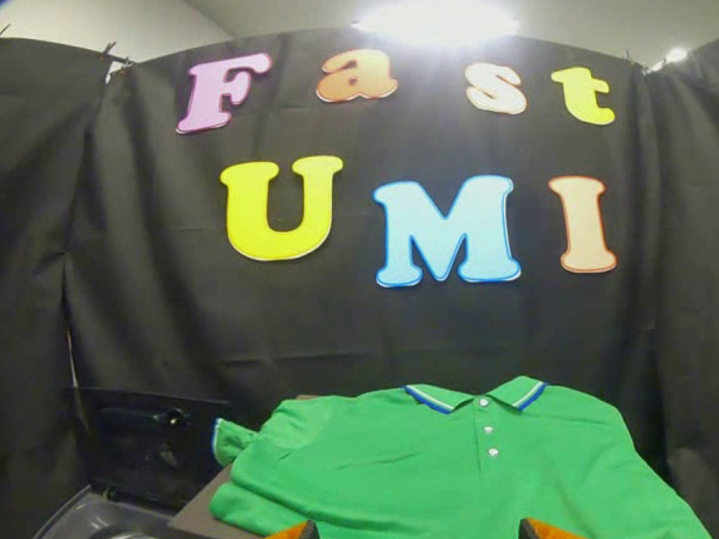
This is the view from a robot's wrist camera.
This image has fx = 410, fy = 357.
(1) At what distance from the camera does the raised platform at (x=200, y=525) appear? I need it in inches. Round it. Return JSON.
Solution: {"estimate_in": 8}
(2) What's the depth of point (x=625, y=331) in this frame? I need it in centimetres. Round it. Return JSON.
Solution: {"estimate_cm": 91}
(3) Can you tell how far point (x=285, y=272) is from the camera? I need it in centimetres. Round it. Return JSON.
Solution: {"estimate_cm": 104}
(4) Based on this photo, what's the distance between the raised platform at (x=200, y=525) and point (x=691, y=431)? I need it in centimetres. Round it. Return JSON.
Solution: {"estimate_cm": 110}
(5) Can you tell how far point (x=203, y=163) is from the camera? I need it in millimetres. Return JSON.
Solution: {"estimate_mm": 1078}
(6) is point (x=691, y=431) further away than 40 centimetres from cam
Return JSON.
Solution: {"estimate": true}
